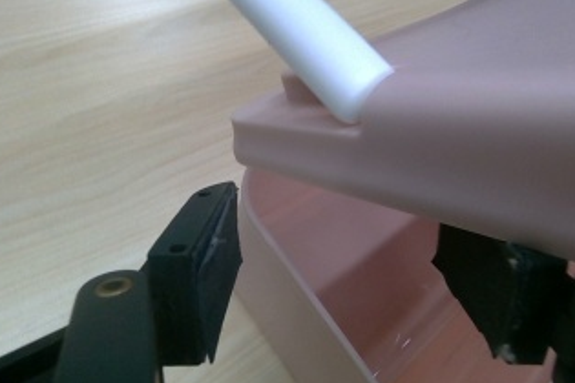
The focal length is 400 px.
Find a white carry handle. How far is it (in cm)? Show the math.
Position in the image: (325, 53)
Opposite edges: (275, 49), (326, 2)
Span in the image = sqrt((326 - 275)^2 + (49 - 2)^2) = 69 px
Physical span ≈ 1.5 cm
Distance from the camera = focal length * physical span / span in the image = 400 * 1.5 / 69 = 8.7 cm
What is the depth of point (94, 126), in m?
0.290
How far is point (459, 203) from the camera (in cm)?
7.5
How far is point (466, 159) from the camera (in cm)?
7.1
